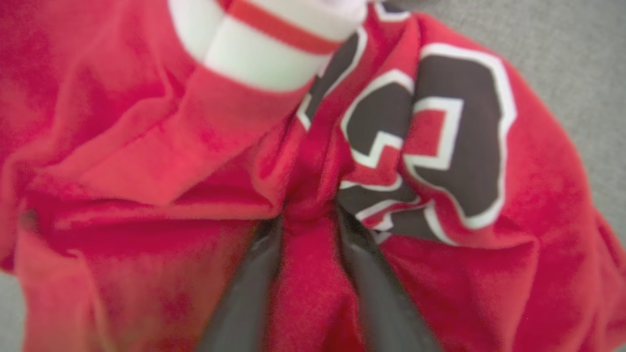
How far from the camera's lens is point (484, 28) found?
0.099 m

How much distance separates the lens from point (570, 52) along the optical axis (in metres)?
0.097

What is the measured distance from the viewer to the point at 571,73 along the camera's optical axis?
9.5 cm

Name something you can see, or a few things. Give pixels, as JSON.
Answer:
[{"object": "garment", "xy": [146, 161]}]

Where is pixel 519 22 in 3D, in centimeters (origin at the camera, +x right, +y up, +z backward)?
(9.1, 6.4, -9.9)

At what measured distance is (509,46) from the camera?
0.320 feet

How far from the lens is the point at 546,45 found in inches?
3.83

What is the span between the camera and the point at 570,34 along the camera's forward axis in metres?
0.098

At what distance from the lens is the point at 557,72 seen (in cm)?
9.5

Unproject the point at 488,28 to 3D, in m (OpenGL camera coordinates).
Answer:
(0.076, 0.061, -0.099)

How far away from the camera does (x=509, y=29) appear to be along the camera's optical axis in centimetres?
9.9
